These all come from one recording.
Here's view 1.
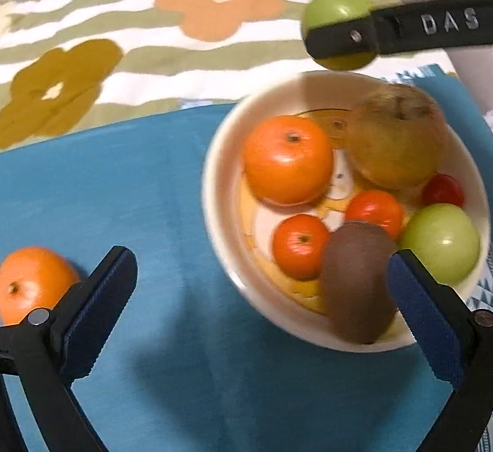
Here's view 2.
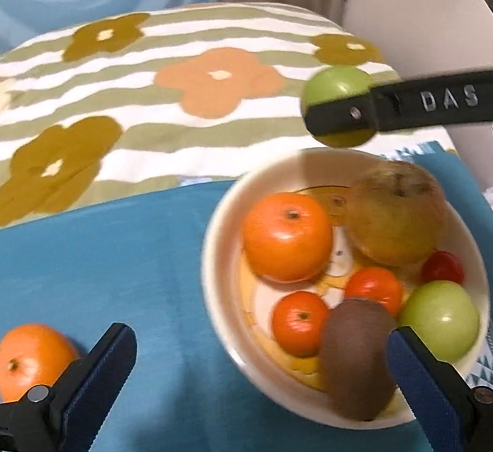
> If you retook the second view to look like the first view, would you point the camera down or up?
Down
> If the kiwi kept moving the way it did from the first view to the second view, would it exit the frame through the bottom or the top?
The bottom
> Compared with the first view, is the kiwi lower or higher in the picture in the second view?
Lower
